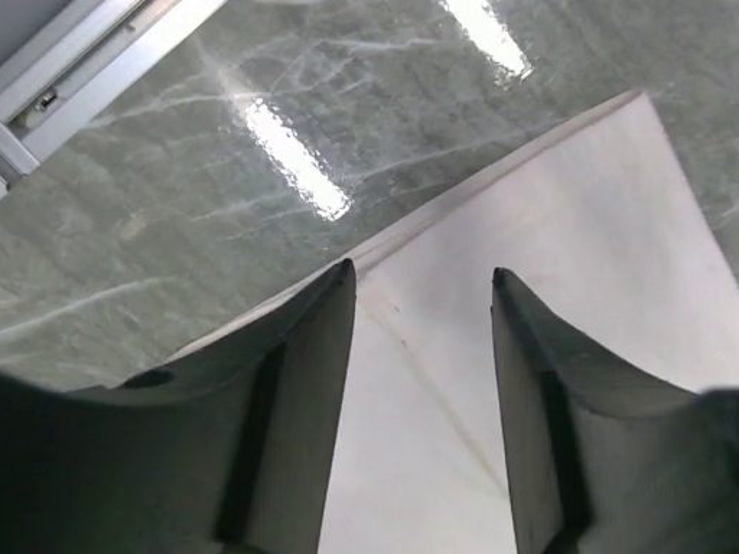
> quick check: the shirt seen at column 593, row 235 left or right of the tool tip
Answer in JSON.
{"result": "right"}
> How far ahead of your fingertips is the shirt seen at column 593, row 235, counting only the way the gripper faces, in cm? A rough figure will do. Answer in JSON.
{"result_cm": 6}
